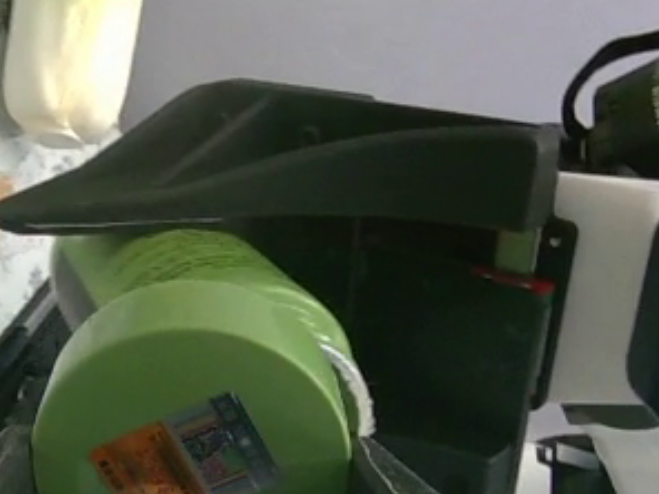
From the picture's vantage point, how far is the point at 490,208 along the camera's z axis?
19.7cm

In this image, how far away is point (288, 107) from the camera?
0.230 m

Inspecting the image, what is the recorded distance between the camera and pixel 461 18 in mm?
668

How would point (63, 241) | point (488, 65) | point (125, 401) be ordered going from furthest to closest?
point (488, 65)
point (63, 241)
point (125, 401)

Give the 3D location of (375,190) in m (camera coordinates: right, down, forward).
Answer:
(0.010, -0.012, 0.201)

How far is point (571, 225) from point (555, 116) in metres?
0.491

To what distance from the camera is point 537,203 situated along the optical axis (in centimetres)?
19.7

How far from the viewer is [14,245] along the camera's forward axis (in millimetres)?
529

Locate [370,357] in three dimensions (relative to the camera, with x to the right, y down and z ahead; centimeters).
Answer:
(1.1, 3.0, 23.8)

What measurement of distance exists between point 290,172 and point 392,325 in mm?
56

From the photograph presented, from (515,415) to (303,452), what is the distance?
10.2 cm

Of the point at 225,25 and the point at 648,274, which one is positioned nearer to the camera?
the point at 648,274

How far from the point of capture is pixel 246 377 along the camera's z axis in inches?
4.93

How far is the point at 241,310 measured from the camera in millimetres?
131

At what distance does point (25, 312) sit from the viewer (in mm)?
543

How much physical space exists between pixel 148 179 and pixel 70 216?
0.88 inches

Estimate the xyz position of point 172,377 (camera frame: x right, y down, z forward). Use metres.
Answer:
(-0.023, 0.019, 0.124)

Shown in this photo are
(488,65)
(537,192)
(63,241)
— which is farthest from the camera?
(488,65)

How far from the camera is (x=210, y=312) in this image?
12.7 cm

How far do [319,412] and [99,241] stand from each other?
9.7 cm

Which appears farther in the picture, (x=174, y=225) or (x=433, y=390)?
(x=433, y=390)

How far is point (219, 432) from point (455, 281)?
0.106 meters

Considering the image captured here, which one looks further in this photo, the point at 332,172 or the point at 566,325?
the point at 566,325
